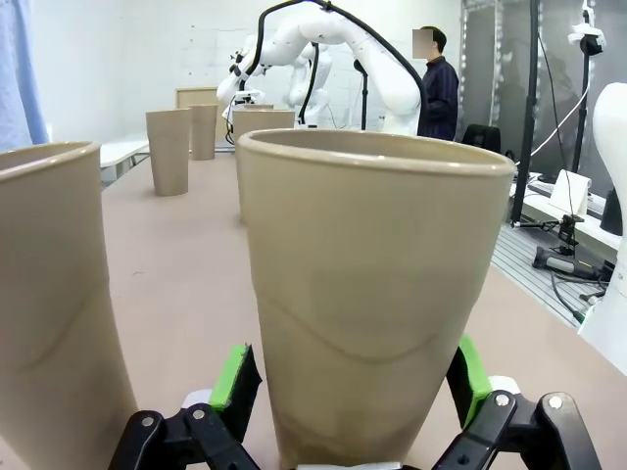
The camera's distance to the spot at (475, 118) is greater than its distance to the spot at (172, 185) by 2.98 m.
The spot at (541, 119) and the spot at (570, 77) are 0.53 m apart.
Seen from the camera, the spot at (570, 77) lies at a depth of 2.28 m.
The spot at (495, 320) and the spot at (432, 21) differ in depth, and the closer of them is the spot at (495, 320).
The z-distance from the camera to the spot at (407, 20) is 3.32 m.
The camera is separated from the spot at (541, 119) by 2.70 m.
Going straight from the spot at (475, 118) to the spot at (495, 320) covers 3.99 m.
A string stretched from the spot at (407, 20) to the spot at (172, 185) would measure 3.81 m.
